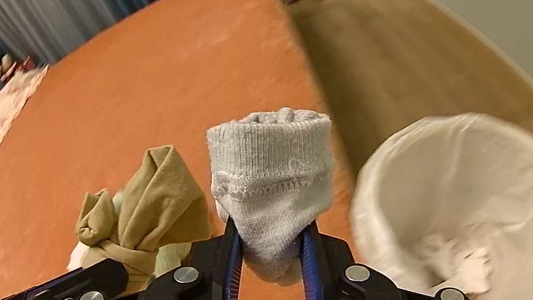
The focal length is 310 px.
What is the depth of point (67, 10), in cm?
175.5
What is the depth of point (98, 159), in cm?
62.0
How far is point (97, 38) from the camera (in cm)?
143.9
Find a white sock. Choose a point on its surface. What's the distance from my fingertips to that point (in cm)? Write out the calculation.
Where the fingertips would meet: pixel (273, 224), depth ≈ 12.9 cm
White sock: pixel (271, 167), depth ≈ 9.8 cm
Ahead = object depth - fingertip depth = 9.8 - 12.9 = -3.1 cm
Right of the fingertips ≈ -0.1 cm
Down from the fingertips ≈ -2.7 cm
Straight-line distance = √(ahead² + right² + down²) = √((-3.1)² + (-0.1)² + (-2.7)²) = 4.1 cm
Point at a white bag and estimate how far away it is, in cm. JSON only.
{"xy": [471, 202], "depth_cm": 38.7}
